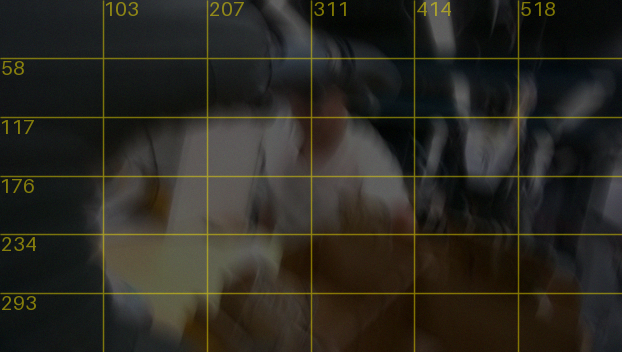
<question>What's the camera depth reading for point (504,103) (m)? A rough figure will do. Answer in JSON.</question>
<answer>{"answer_m": 1.8}</answer>
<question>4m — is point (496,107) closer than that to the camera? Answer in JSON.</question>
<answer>{"answer": true}</answer>
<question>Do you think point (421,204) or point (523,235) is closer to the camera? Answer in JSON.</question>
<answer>{"answer": "point (523,235)"}</answer>
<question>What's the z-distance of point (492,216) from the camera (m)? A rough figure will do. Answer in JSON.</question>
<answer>{"answer_m": 1.8}</answer>
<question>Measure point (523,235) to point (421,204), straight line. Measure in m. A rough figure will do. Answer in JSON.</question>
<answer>{"answer_m": 0.6}</answer>
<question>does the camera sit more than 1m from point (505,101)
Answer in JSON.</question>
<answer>{"answer": true}</answer>
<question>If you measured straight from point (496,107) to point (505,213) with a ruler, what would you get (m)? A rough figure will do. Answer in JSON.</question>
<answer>{"answer_m": 0.6}</answer>
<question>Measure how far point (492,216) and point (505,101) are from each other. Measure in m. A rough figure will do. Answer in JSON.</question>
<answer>{"answer_m": 0.7}</answer>
